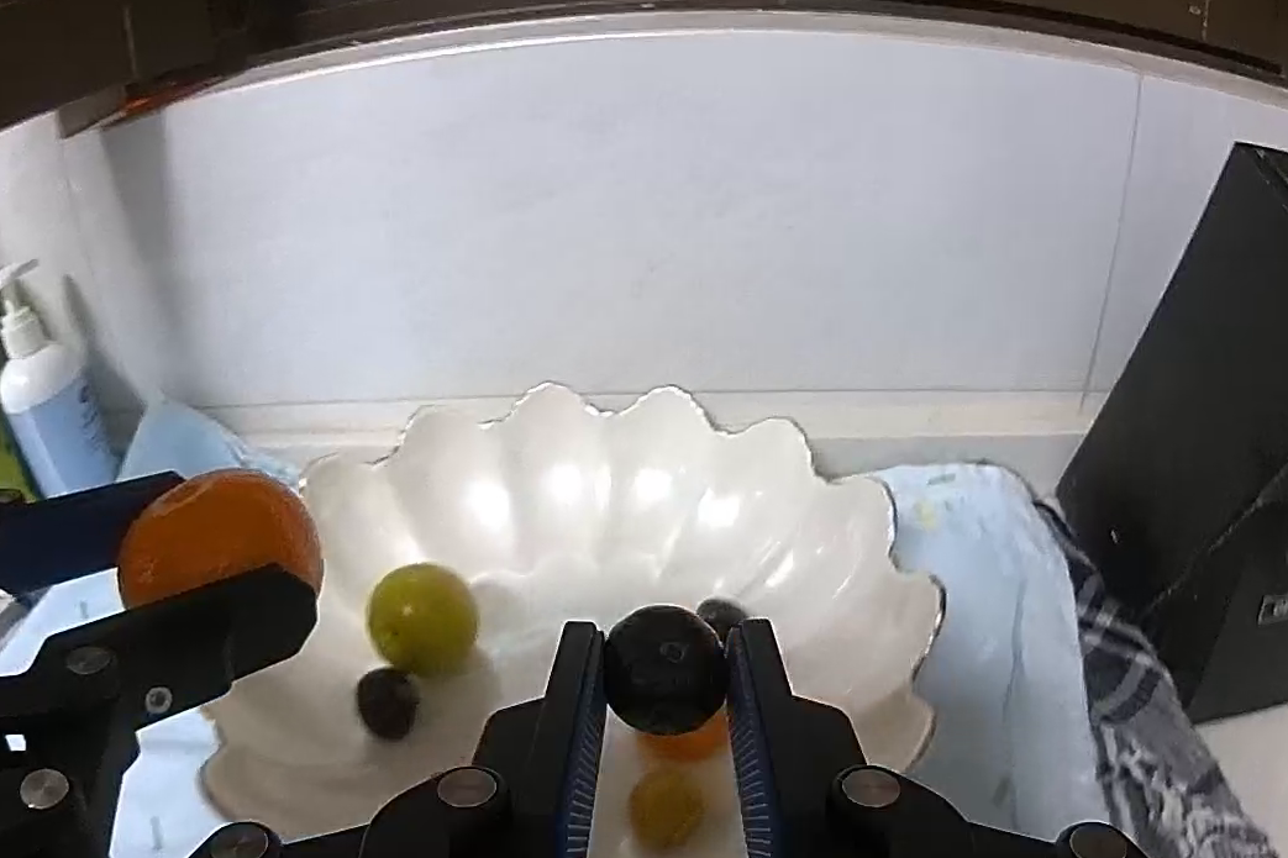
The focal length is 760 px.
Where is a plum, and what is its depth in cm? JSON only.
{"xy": [664, 672], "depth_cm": 11.4}
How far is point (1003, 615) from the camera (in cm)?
31.1
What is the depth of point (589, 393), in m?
0.404
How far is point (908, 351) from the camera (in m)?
0.385
